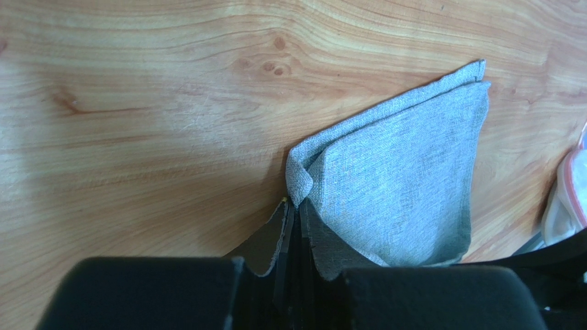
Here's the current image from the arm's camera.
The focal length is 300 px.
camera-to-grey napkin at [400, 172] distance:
0.20 m
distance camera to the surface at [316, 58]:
0.14 m
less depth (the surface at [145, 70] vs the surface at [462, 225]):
the surface at [145, 70]
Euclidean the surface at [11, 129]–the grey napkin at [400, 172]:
0.19 m
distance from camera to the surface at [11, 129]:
0.08 m
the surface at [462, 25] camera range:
0.20 m
